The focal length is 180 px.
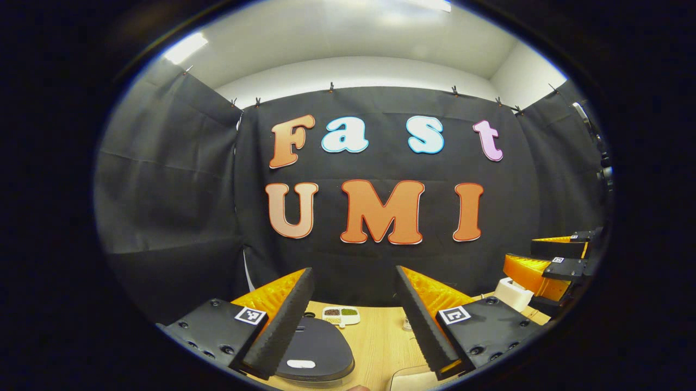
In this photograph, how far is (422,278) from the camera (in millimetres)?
111

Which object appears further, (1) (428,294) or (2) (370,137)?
(2) (370,137)

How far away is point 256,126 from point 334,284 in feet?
3.906

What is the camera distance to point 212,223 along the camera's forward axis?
70.4 cm

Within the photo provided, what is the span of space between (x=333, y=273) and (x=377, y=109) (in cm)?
98.4

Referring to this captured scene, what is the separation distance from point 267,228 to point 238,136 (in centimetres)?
74.4

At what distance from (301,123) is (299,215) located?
0.593 metres

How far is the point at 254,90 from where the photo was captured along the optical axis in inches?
39.11

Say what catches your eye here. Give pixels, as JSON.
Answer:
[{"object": "rice cooker", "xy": [318, 352]}]

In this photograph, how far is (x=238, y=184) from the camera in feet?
3.030

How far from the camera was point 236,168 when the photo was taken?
36.62 inches

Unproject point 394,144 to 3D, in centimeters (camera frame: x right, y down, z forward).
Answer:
(20.9, -28.6, 75.9)

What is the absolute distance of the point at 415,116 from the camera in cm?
74.4

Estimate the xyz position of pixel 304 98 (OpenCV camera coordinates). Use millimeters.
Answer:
(-292, -725, 909)

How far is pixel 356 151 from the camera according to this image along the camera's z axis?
0.802 metres

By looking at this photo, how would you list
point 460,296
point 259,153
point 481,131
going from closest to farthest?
point 460,296, point 481,131, point 259,153

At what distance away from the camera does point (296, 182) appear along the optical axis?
0.867 m
